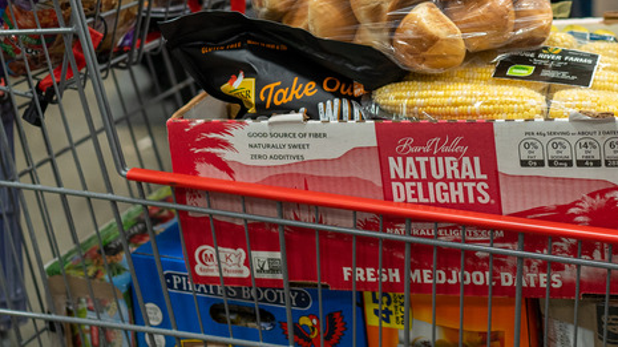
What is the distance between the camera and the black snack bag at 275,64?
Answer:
1.28 m
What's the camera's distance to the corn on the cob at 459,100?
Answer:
1.22 m
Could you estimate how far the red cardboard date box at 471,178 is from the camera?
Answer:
1.20 m
